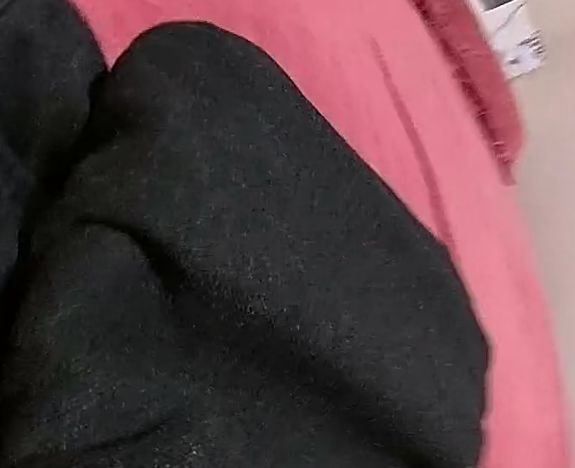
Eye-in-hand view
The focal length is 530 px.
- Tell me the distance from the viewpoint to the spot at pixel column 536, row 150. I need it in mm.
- Its depth is about 2307 mm.
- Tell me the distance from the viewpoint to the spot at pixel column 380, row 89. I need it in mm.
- Its depth is about 601 mm.
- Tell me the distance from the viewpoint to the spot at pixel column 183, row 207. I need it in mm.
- Its depth is about 135 mm.
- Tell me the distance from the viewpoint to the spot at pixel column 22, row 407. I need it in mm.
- Its depth is about 86 mm.
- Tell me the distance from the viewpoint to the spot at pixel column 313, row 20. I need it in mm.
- Its depth is about 505 mm.
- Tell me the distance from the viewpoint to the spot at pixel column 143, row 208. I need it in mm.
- Its depth is about 128 mm.
